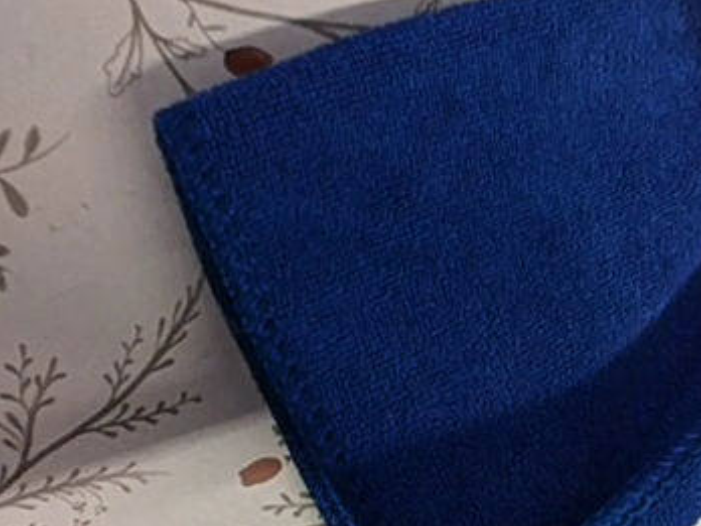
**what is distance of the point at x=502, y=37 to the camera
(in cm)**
Looks like 12.5 cm.

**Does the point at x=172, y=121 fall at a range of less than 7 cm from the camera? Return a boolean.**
false

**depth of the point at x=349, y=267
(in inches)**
Close to 4.9 in.

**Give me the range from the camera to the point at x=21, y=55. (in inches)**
4.0 in or so.

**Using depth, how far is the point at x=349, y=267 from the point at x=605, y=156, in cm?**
It's about 6.0 cm.

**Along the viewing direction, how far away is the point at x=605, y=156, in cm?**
I'd say 13.7 cm.

